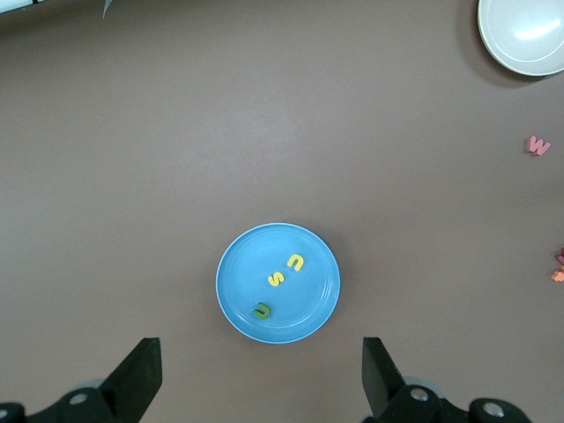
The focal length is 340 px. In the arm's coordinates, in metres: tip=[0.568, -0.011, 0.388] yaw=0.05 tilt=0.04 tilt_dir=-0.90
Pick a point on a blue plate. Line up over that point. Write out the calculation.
Blue plate: pixel (311, 309)
Going straight down, the gripper lands at: (272, 225)
Offset right in the picture: about 0.061 m
Offset up in the picture: about -0.143 m
Picture right, in the arm's axes = (cos(yaw), sin(yaw)) = (cos(0.05), sin(0.05)) = (0.999, 0.050)
Picture up, in the arm's axes = (-sin(yaw), cos(yaw)) = (-0.050, 0.999)
Move = offset right * picture right + offset up * picture up = 0.061 * (0.999, 0.050) + (-0.143) * (-0.050, 0.999) = (0.068, -0.140) m
New position = tip + move = (0.568, -0.011) + (0.068, -0.140) = (0.636, -0.151) m
Length of the move = sqrt(0.068^2 + (-0.140)^2) = 0.156 m
Lined up already (within 0.02 m)? 0.156 >= 0.02, so no
